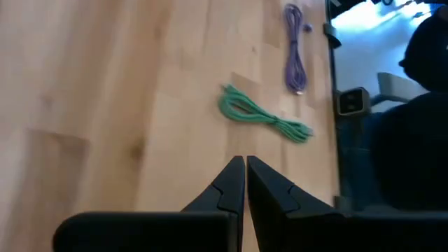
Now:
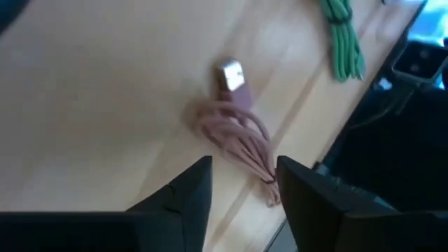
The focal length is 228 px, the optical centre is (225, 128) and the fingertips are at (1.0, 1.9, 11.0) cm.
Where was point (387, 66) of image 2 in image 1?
[337, 114]
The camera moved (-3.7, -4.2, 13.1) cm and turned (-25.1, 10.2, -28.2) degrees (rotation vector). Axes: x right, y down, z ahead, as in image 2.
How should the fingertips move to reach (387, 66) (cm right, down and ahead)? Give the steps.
Match in image 1: (337, 114)
Lens distortion: small
Without the rotation = (337, 114) rotated by (25.1, -10.2, 28.2) degrees = (315, 62)
Shift in x = 315 - 387 = -72 px
Pixels from centre = 315 - 225 = 90 px
Depth = (focal length * move right - pixels from centre * move ahead) / shift = (228 * (-3.7) - 90 * 13.1) / (-72) = (-843.6 - 1179) / (-72) = -2022.6 / (-72) = 28.1 cm
Right of the camera: about 20.3 cm
Down from the camera: about -7.7 cm
From the fingertips = (right, down, depth) - fingertips = (20.3, -7.7, 28.1) - (1.0, 1.9, 11.0) = (19.3, -9.6, 17.1) cm
Between the fingers? no
